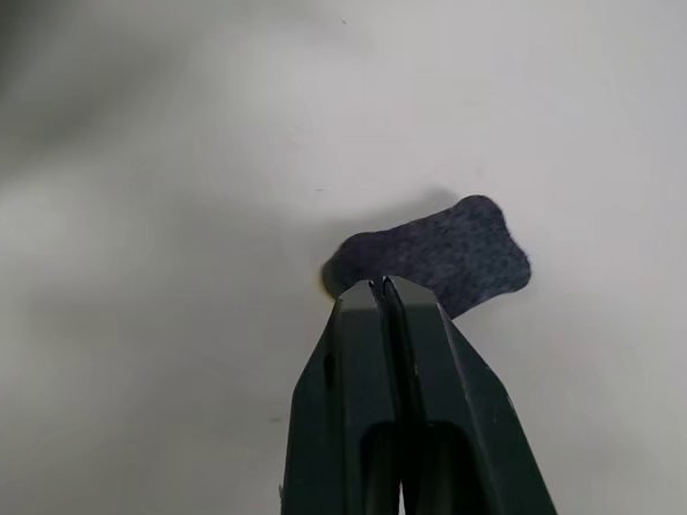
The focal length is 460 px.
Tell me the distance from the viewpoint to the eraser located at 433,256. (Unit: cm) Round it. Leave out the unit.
14
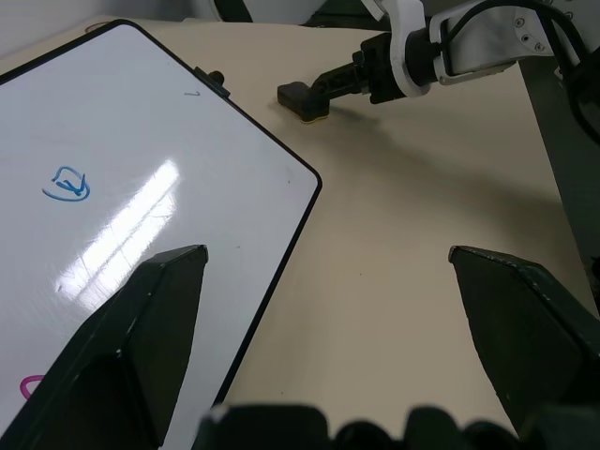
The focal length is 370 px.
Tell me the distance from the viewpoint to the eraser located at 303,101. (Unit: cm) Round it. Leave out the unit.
39
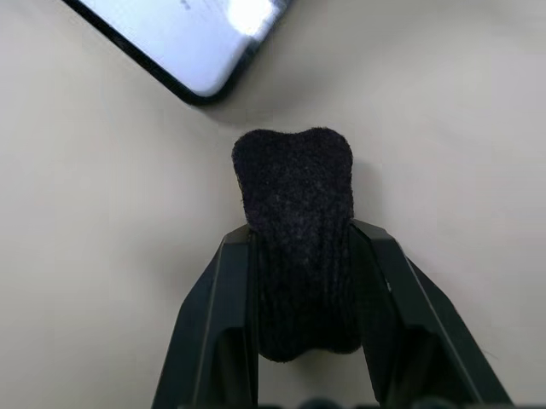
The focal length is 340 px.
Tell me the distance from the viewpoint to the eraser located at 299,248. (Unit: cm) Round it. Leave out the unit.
9
